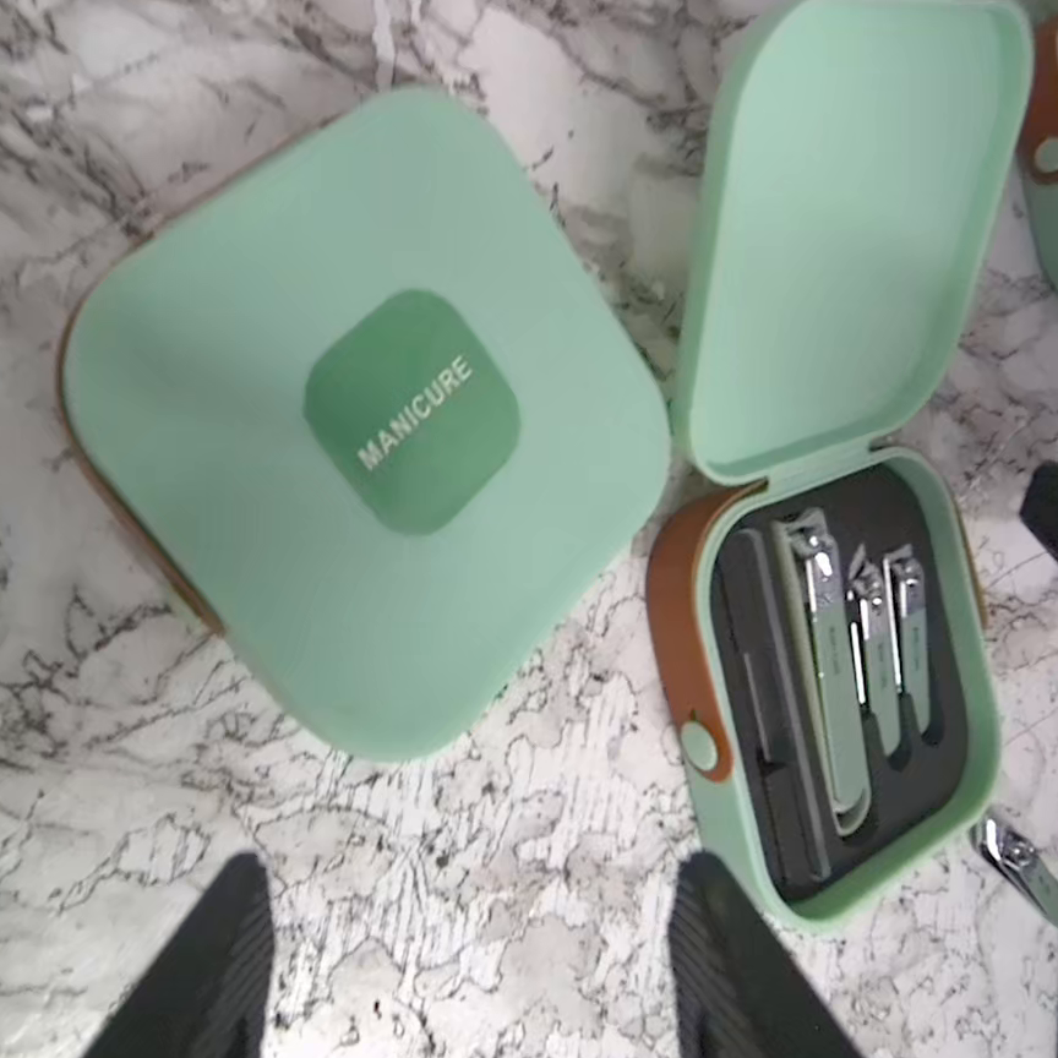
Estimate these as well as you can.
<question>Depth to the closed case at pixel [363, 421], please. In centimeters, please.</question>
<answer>15.6 centimeters.</answer>
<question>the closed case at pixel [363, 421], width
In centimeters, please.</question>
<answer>10.3 centimeters.</answer>
